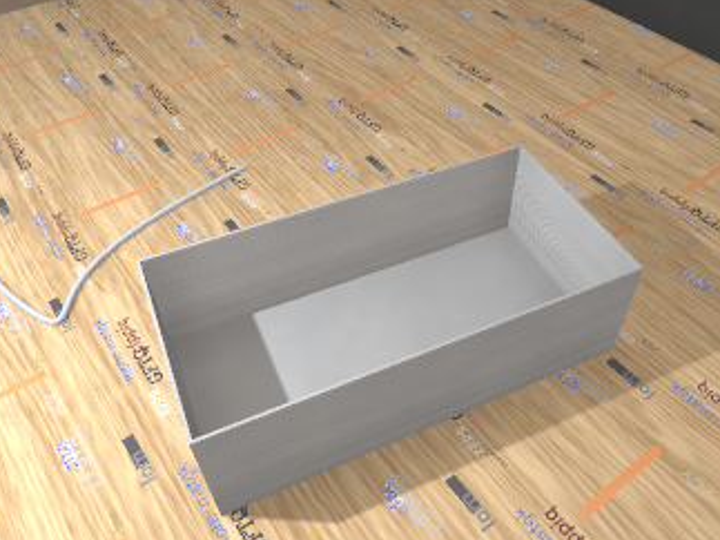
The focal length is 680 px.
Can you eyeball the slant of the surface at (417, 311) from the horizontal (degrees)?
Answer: 0
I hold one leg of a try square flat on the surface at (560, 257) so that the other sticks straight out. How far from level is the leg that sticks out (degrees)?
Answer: 0
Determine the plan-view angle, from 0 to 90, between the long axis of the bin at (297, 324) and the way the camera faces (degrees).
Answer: 70
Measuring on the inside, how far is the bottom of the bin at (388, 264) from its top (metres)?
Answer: 0.09
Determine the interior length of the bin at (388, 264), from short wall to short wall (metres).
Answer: 0.30
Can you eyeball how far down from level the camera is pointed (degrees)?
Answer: 46
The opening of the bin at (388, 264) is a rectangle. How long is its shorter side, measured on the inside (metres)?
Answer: 0.15
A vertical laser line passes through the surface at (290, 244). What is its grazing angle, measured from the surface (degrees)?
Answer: 0
